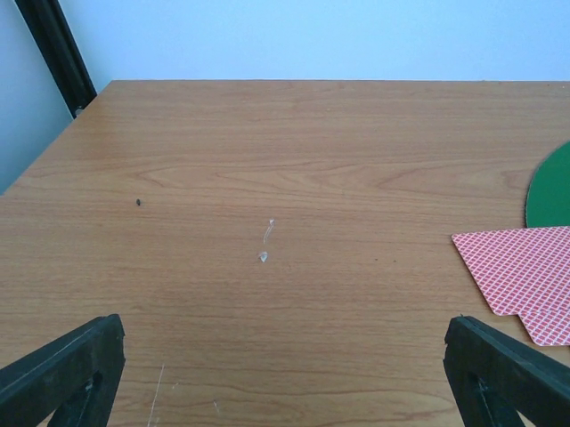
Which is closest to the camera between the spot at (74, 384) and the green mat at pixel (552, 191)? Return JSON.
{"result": "spot at (74, 384)"}
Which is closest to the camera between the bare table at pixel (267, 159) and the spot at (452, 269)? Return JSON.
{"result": "spot at (452, 269)"}
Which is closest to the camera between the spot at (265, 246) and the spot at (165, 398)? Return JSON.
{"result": "spot at (165, 398)"}
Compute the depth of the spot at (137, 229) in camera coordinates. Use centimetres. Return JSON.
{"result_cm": 25.4}
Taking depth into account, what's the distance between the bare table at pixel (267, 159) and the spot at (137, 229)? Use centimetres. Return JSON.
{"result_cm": 12.7}
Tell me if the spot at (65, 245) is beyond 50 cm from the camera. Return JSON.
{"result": false}
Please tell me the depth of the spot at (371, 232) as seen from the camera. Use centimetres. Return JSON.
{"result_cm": 24.9}
